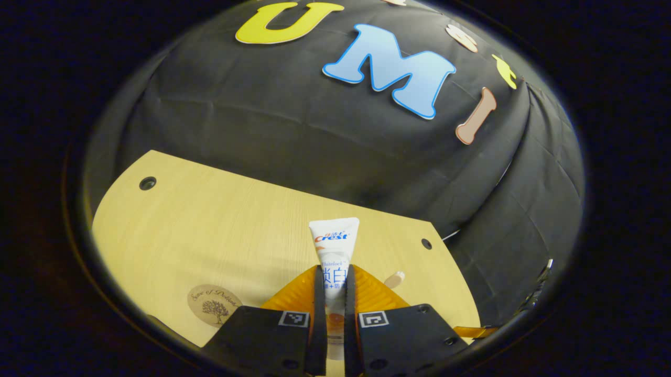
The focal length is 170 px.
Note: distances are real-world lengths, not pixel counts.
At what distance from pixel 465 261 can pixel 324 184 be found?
0.912 metres

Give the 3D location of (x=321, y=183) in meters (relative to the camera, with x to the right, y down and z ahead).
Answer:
(-0.054, -0.030, 0.639)

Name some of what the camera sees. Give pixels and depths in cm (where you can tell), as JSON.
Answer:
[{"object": "white toothpaste tube", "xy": [334, 237], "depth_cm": 13.9}, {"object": "round wooden coaster", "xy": [215, 306]}]

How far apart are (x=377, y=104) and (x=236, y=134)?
0.514 meters

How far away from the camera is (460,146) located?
0.576 metres

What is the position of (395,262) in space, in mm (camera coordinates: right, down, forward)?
(175, 240, 423)

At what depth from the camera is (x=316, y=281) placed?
0.103m

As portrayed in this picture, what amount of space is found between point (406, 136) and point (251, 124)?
22.26 inches

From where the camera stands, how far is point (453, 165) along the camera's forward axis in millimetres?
628

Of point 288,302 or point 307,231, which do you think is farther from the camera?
point 307,231

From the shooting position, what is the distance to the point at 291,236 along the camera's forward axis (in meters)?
0.374

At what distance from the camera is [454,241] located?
783mm

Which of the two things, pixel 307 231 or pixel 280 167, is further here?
pixel 280 167

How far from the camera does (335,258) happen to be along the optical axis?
0.410ft

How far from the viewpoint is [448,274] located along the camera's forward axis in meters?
0.441

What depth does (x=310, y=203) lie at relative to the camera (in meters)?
0.499

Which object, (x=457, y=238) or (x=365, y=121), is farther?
(x=457, y=238)

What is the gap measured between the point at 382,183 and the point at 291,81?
1.858 feet
